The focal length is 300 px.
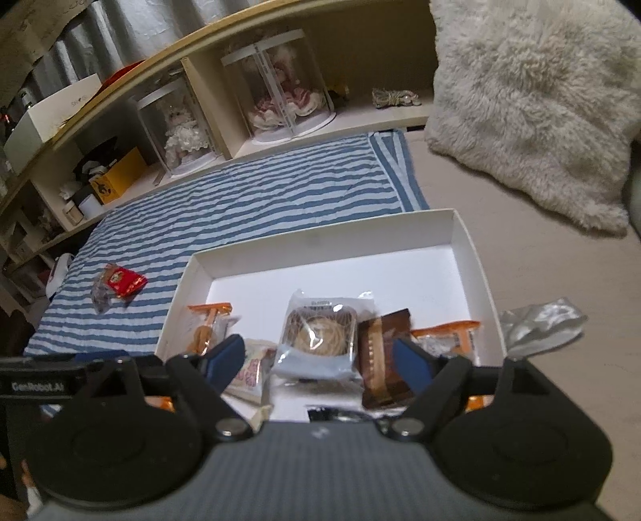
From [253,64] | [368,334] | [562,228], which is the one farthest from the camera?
[253,64]

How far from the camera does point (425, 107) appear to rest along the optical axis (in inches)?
20.68

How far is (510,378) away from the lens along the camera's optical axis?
6.9 cm

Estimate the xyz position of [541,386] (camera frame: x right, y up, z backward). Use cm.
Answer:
(6.3, -3.3, -6.3)

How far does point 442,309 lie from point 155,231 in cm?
50.3

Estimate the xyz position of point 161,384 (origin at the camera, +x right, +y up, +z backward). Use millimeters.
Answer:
(-48, -34, -77)

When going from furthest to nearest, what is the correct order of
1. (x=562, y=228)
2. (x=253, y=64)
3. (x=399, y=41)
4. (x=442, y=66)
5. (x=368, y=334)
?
1. (x=399, y=41)
2. (x=253, y=64)
3. (x=442, y=66)
4. (x=562, y=228)
5. (x=368, y=334)

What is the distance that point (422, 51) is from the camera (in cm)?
57.6

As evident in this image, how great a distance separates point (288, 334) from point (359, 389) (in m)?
0.080

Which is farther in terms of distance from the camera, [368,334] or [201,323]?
[201,323]

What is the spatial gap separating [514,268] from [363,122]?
1.334 feet

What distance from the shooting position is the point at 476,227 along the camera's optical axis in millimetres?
339

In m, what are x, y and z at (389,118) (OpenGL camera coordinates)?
(0.135, 0.301, -0.518)

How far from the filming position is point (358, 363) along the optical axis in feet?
0.768

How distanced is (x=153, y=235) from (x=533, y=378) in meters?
0.580

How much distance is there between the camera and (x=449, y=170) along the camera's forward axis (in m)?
0.419

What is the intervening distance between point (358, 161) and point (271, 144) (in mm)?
219

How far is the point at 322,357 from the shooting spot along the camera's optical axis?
0.241 m

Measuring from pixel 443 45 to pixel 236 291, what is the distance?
465 millimetres

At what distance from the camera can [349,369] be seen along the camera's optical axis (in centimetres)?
22.6

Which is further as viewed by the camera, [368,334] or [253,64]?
[253,64]

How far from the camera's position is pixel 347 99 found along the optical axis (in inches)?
25.58

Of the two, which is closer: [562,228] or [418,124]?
[562,228]
